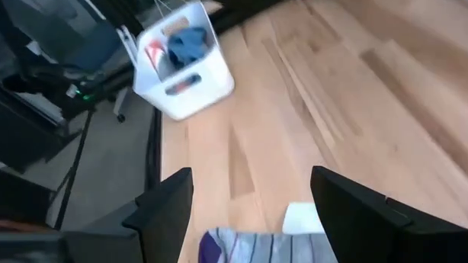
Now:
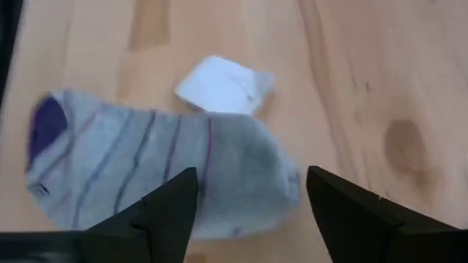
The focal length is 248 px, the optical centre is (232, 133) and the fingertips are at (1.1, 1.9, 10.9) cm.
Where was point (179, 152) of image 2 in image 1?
[295, 259]
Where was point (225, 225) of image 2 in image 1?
out of view
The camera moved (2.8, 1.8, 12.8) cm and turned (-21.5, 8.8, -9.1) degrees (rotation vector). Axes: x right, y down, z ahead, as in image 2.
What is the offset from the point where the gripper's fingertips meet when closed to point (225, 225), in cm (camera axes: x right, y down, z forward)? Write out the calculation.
In image 1: out of view, so can't triangulate
Estimated depth ≈ 11.2 cm
Right of the camera = (x − centre x) × depth ÷ focal length = (225 − 232) × 11.2 ÷ 248 = -0.3 cm
Down from the camera = (y − centre y) × depth ÷ focal length = (225 − 133) × 11.2 ÷ 248 = 4.2 cm
Offset = (right, down, depth) − fingertips = (-0.3, 4.2, 11.2) − (1.1, 1.9, 10.9) = (-1.4, 2.3, 0.3) cm
Between the fingers? no
